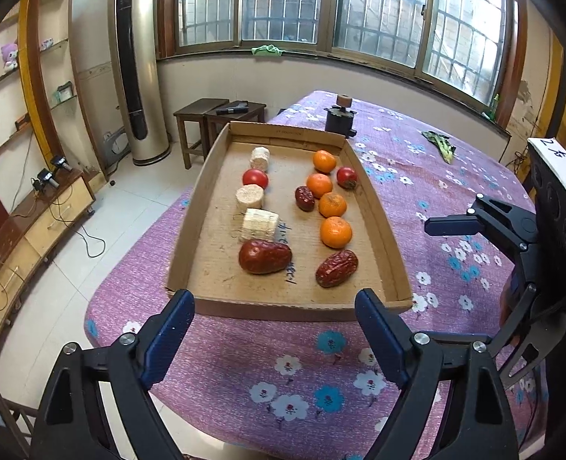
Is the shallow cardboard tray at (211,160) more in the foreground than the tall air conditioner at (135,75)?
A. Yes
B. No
A.
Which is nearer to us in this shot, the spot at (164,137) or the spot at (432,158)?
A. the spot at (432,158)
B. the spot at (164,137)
A.
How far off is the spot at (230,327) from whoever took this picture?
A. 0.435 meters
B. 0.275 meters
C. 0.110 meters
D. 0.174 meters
D.
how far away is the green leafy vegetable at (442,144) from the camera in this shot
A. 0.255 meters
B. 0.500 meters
B.
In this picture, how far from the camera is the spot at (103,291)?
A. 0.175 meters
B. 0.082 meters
A.
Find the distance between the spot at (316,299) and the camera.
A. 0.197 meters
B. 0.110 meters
A.
